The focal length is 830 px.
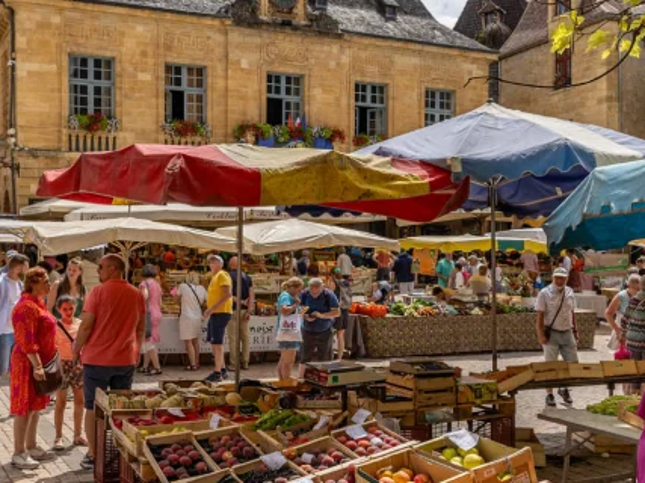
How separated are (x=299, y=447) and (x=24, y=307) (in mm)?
2989

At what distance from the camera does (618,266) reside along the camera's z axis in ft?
78.8

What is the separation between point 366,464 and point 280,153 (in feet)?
8.12

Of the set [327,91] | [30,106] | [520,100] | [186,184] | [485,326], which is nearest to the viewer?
[186,184]

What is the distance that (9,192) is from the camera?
24.0m

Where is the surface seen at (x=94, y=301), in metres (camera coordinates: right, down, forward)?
(-1.96, 0.51, 7.09)

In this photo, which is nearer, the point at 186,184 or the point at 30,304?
the point at 186,184

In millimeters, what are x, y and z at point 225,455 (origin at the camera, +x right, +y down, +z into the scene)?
(-643, 1422, 5502)

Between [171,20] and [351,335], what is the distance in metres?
13.8

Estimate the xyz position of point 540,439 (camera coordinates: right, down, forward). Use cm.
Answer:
(226, 207, 868)

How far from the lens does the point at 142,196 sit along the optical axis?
5.92 meters

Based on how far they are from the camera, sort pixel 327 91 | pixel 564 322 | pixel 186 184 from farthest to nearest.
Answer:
pixel 327 91 > pixel 564 322 > pixel 186 184

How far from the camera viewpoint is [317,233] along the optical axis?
15096mm

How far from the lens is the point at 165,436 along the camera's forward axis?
563 cm

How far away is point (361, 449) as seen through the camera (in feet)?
18.0

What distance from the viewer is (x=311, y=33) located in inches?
1057

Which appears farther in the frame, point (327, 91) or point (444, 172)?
point (327, 91)

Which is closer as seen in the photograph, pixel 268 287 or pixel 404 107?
pixel 268 287

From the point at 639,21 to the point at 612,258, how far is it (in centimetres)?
1964

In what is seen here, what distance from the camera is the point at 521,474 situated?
4.84 meters

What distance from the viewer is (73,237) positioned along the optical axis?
1277 centimetres

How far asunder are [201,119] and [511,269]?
1073 centimetres

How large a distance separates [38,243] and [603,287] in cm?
1555
